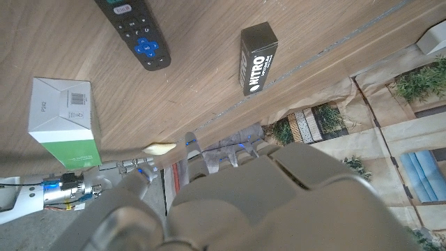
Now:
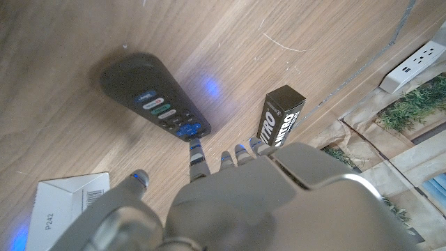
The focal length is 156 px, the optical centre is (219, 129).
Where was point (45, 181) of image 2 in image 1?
[38, 78]
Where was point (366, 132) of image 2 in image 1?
[371, 96]
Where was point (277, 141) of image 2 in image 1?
[251, 84]
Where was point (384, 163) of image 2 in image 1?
[373, 130]
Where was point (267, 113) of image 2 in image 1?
[242, 53]
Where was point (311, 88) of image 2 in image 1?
[303, 31]
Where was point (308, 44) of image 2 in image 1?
out of view
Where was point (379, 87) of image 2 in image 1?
[416, 44]
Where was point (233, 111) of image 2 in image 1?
[204, 44]
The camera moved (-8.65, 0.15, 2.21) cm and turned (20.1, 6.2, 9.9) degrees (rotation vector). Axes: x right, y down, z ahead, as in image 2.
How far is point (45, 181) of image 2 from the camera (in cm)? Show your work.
Same point in image 1: (38, 78)
Lens distortion: small
Corrected for the turn = (38, 78) rotated by (-20.1, -6.2, -9.9) degrees = (-5, 168)
Disparity in x = -5 - 45 = -50 px
Pixels from centre = -5 - 219 = -224 px
Depth = (focal length · move right - pixels from centre · move ahead) / disparity = (156 · (-8.65) - (-224) · 2.21) / (-50) = (-1349.4 - (-495.04)) / (-50) = -854.36 / (-50) = 17.1 cm
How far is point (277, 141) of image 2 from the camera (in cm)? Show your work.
Same point in image 1: (251, 84)
Lens distortion: small
Corrected for the turn = (251, 84) rotated by (-20.1, -6.2, -9.9) degrees = (230, 137)
Disparity in x = 230 - 277 = -47 px
Pixels from centre = 230 - 219 = 11 px
Depth = (focal length · move right - pixels from centre · move ahead) / disparity = (156 · (-8.65) - 11 · 2.21) / (-47) = (-1349.4 - 24.31) / (-47) = -1373.71 / (-47) = 29.2 cm
